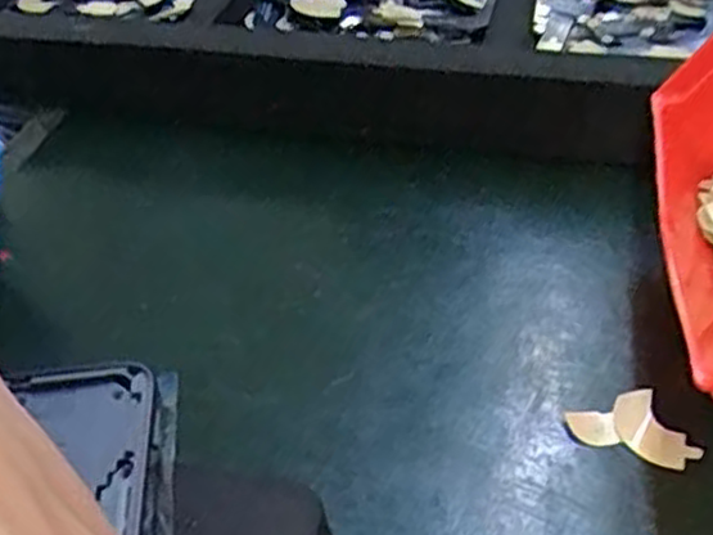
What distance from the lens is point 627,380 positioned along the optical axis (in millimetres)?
231

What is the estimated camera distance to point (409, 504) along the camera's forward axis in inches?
8.28

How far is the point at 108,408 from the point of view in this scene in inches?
7.95

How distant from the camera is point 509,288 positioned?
0.264 meters

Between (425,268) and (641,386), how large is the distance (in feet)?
0.252

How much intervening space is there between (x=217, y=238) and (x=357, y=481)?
0.134 meters

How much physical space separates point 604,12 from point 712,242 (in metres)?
0.146

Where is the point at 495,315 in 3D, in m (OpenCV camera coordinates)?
(0.040, 0.014, 0.257)

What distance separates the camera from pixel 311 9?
36.5 cm

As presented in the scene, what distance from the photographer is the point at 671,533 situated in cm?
19.9

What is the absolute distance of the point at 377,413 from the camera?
9.11 inches

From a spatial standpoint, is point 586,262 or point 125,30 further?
point 125,30

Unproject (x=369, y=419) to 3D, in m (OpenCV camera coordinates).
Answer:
(0.003, 0.039, 0.230)

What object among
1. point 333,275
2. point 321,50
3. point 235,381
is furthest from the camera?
point 321,50

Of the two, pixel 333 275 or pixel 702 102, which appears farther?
pixel 333 275

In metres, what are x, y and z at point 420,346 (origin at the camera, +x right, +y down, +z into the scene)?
(0.018, 0.022, 0.248)

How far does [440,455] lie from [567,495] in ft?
0.105

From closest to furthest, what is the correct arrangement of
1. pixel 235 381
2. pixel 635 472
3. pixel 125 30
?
pixel 635 472 < pixel 235 381 < pixel 125 30

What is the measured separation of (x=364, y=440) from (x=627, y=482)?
0.212 feet

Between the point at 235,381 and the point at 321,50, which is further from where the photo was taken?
the point at 321,50

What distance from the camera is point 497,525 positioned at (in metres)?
0.204

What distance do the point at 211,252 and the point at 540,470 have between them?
15.3 centimetres

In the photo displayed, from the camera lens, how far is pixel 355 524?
0.681 ft
